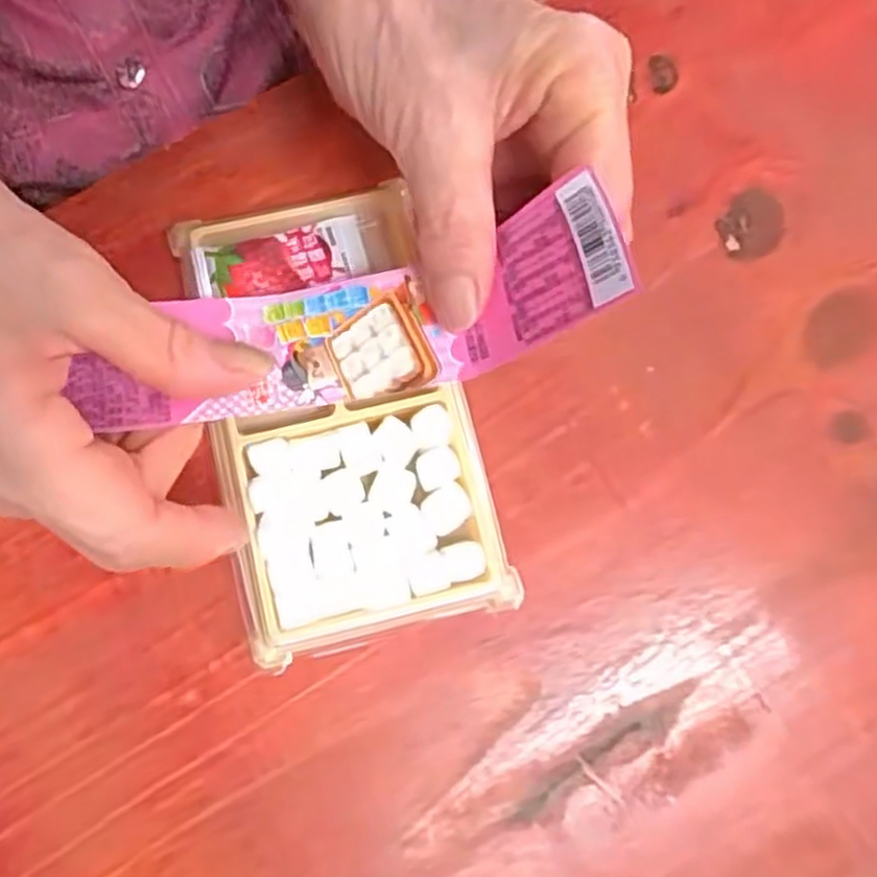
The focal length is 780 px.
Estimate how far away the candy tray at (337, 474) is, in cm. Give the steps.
Edge pixels: (278, 209), (390, 630)
True size ≈ 13.2 cm
Size in the image = √((390 - 278)² + (630 - 209)²) = 436 px
Depth = focal length × true size / size in the image = 780 × 13.2 / 436 = 23.6 cm
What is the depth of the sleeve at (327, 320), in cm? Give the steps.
Edge pixels: (79, 414), (627, 245)
True size ≈ 15.4 cm
Size in the image = √((627 - 79)² + (414 - 245)²) = 573 px
Depth = focal length × true size / size in the image = 780 × 15.4 / 573 = 21.0 cm
